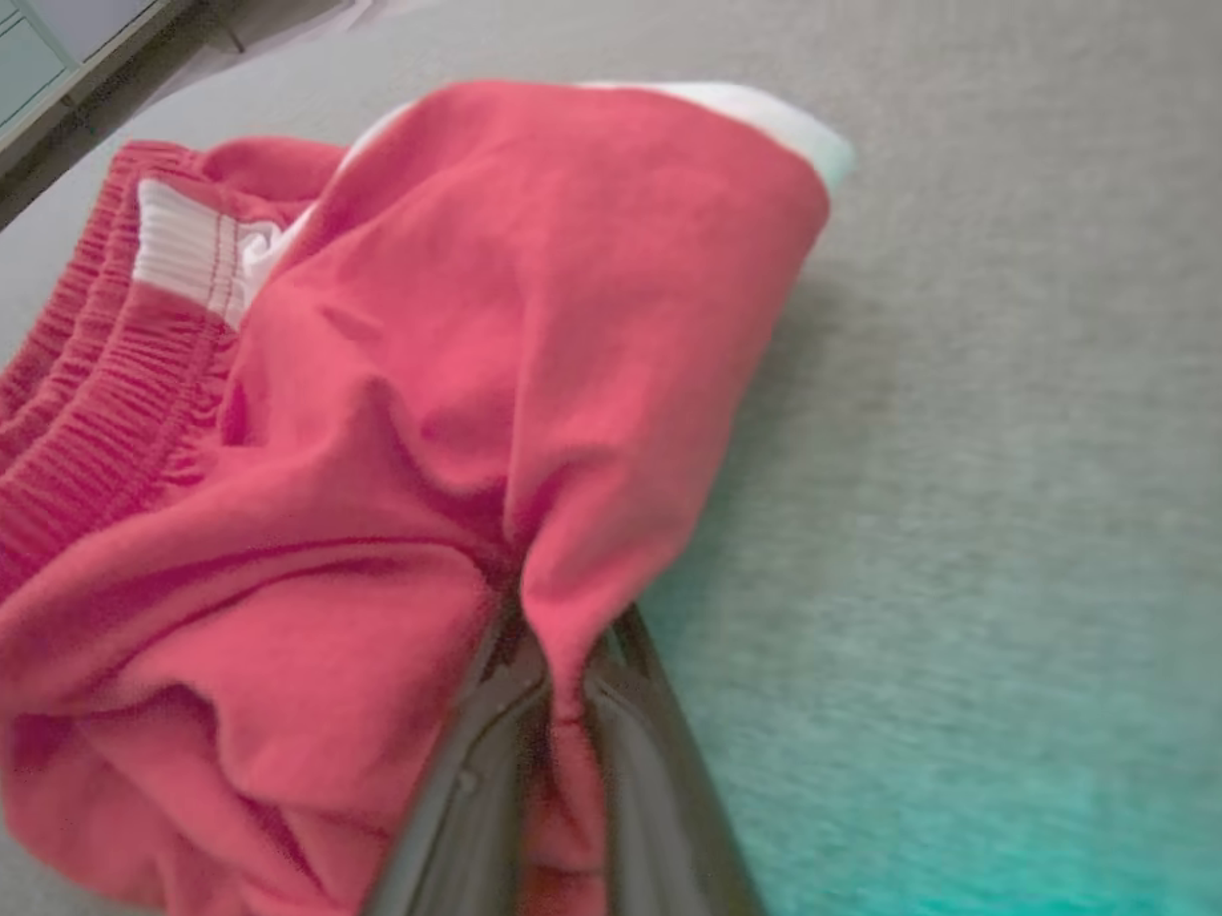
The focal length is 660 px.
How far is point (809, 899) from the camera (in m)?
0.08
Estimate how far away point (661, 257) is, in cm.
8.3
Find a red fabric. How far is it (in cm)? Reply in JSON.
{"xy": [345, 439], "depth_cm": 8.7}
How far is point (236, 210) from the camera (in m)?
0.14
